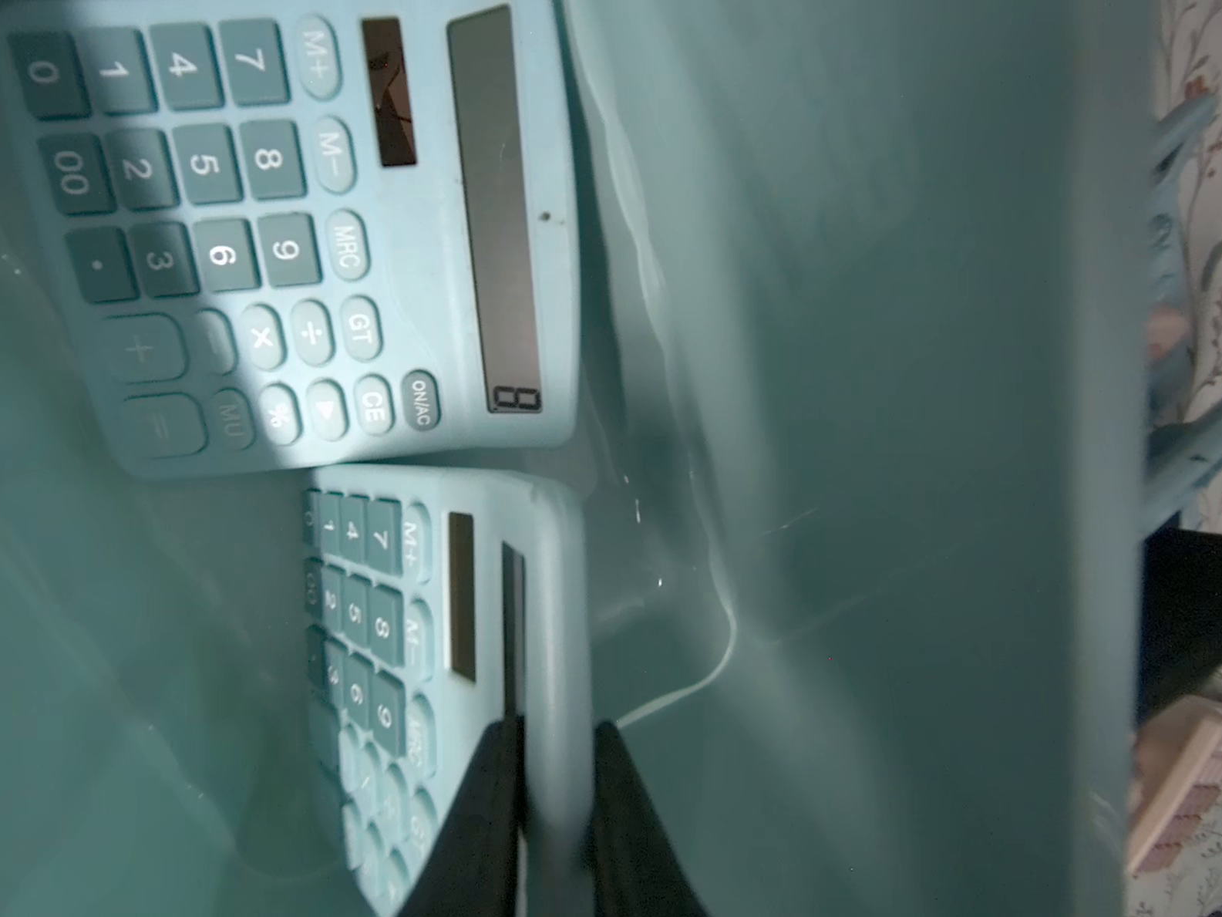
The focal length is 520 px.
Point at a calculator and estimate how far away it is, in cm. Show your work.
Pixel: (299, 175)
Opposite edges: (39, 243), (574, 214)
Apparent size = √((574 - 39)² + (243 - 214)²) = 536 px
True size ≈ 14.3 cm
Depth = focal length · true size / apparent size = 520 · 14.3 / 536 = 13.9 cm
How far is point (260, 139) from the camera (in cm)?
13.6
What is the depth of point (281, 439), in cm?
15.4
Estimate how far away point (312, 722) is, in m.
0.175
